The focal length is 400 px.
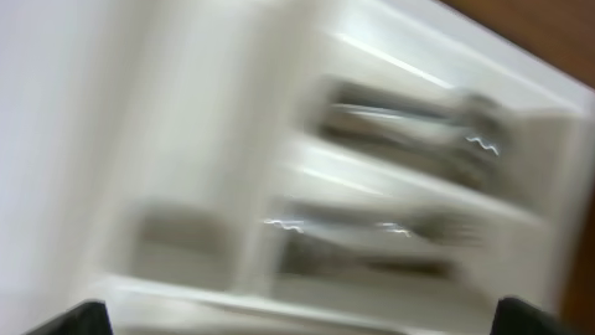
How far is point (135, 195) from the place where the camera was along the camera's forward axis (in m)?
0.254

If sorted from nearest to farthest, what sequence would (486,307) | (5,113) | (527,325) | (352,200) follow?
(527,325)
(5,113)
(352,200)
(486,307)

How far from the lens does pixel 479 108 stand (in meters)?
0.339

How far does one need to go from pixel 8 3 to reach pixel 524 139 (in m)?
0.390

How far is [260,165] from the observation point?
28.1 centimetres

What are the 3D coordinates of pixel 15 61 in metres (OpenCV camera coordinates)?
(-0.160, -0.060, 0.231)

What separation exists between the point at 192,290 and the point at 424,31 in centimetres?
22.0

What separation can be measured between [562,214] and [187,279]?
1.013 ft

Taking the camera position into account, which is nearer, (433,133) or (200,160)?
(200,160)

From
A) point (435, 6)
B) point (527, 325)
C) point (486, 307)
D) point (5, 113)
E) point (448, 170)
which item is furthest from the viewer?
point (486, 307)

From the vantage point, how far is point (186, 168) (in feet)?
0.866

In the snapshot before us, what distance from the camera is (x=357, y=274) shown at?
12.11 inches

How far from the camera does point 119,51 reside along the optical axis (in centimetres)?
25.0

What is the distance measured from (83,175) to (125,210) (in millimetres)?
32

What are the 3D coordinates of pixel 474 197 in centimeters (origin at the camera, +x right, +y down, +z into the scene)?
(13.0, 2.2, 29.2)

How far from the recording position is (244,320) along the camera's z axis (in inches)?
11.09

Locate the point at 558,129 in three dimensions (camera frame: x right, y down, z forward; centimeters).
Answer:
(23.3, -3.4, 35.3)

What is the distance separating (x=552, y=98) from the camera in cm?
31.3

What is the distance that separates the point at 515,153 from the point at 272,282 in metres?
0.242

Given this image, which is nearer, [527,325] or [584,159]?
[527,325]

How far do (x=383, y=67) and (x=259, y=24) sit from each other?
0.323 feet

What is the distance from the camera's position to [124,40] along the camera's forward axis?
25.0cm

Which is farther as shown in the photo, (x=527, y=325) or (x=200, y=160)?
(x=200, y=160)
